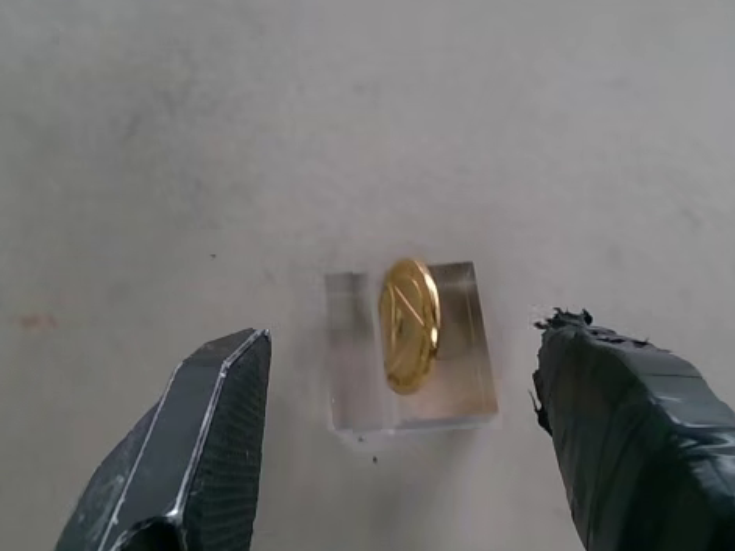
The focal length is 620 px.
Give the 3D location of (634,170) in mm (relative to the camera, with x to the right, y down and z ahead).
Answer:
(64, -25, 149)

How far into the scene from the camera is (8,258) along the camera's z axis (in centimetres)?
13.0

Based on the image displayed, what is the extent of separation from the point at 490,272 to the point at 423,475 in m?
0.05

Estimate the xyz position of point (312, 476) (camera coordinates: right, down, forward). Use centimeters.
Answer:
(-1.0, 3.7, 11.2)

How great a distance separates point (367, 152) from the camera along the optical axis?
0.15 metres

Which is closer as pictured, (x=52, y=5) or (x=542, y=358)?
(x=542, y=358)

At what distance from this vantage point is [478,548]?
0.11 metres

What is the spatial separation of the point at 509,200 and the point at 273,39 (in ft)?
0.25

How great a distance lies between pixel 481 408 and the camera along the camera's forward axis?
4.71 inches

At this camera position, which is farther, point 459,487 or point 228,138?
point 228,138

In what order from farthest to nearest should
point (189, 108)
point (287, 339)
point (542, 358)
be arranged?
point (189, 108)
point (287, 339)
point (542, 358)

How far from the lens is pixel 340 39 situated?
0.538 ft

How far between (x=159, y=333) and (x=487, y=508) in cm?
7.3

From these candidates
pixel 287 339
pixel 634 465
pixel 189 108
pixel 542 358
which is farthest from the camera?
pixel 189 108

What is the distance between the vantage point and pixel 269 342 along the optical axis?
0.11 m

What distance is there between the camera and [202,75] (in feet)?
0.52

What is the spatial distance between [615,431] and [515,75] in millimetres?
110

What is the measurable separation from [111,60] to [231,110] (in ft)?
0.12

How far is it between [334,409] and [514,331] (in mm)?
41

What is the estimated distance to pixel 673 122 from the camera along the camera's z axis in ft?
0.51

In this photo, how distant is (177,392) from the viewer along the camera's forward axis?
75 millimetres

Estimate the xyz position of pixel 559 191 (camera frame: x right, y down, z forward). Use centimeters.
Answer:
(4.5, -2.0, 14.5)

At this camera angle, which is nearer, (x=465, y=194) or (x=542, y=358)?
(x=542, y=358)
